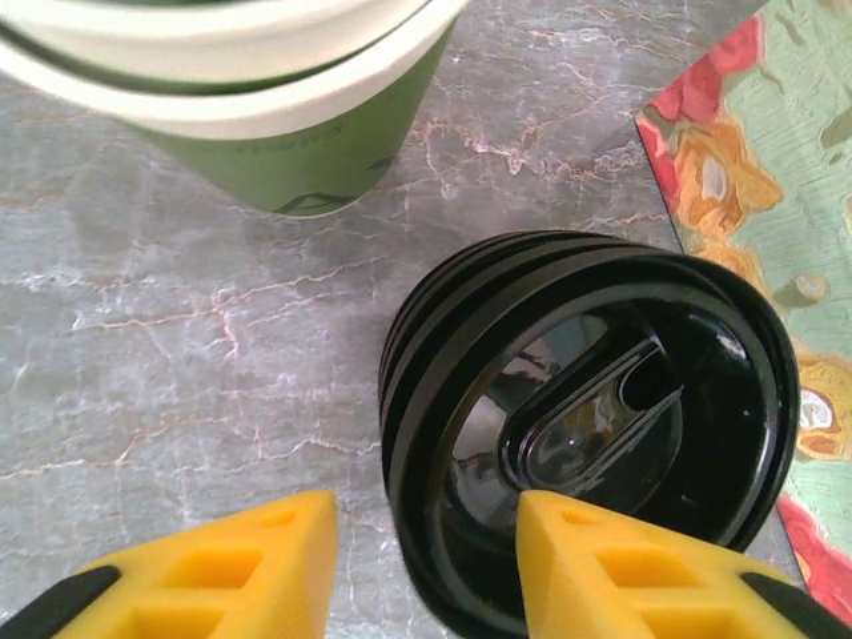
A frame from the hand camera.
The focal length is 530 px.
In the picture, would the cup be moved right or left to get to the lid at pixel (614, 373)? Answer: right
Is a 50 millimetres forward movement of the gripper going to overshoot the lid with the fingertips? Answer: yes
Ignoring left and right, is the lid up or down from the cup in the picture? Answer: down
